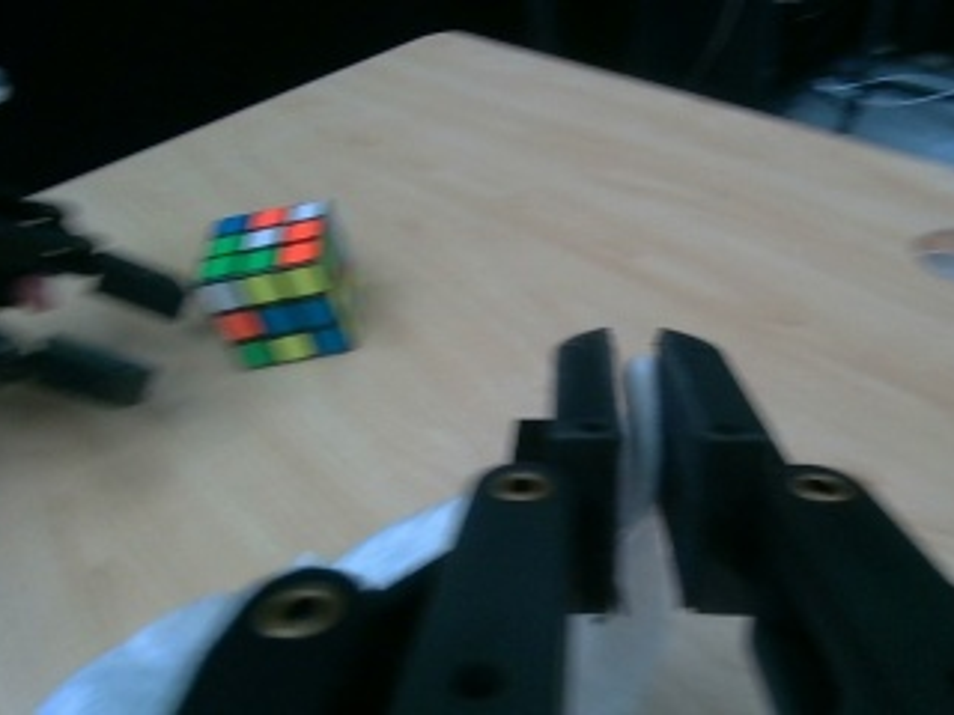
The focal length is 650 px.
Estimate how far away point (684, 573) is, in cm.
8.3
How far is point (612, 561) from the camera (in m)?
0.080
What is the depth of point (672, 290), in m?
0.343
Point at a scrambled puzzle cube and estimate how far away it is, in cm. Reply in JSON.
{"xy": [272, 284], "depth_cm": 29.4}
